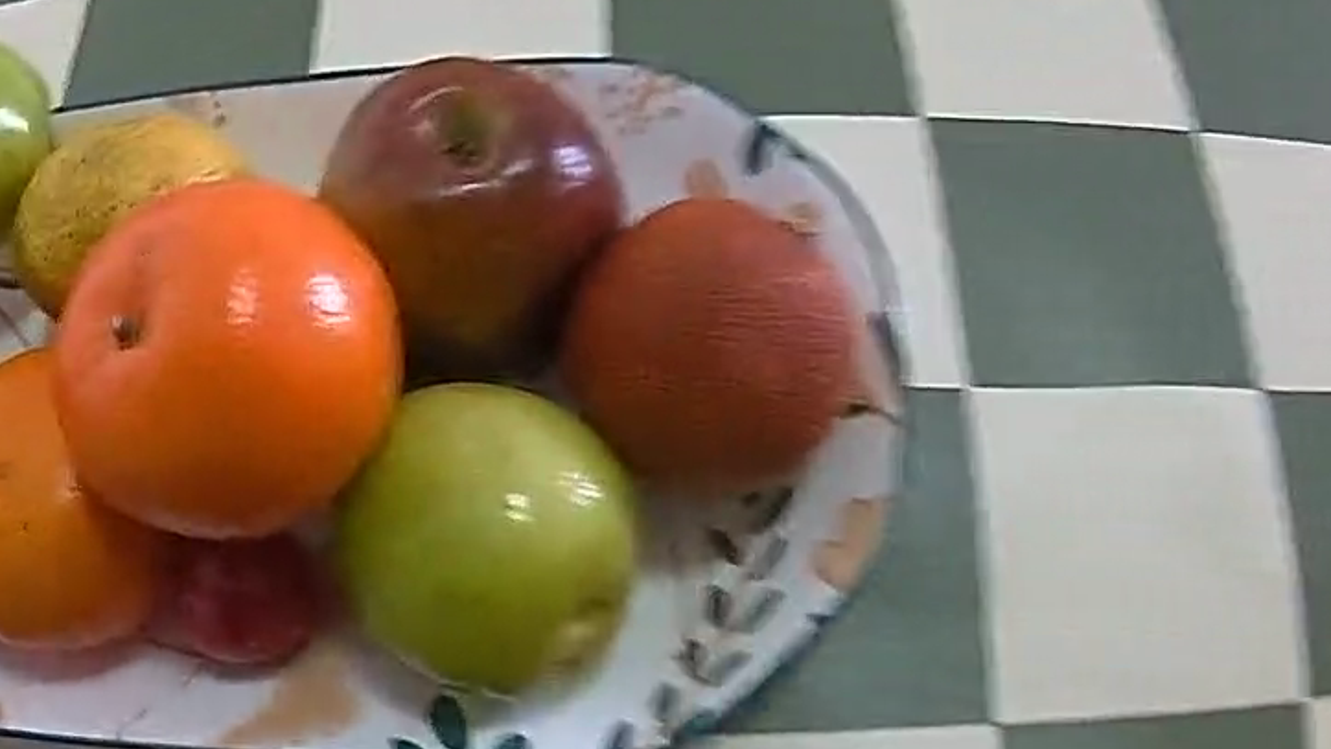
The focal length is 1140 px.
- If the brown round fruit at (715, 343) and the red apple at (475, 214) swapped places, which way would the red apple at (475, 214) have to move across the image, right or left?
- Right
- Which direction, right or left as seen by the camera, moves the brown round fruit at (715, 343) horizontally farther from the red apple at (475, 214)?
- Right
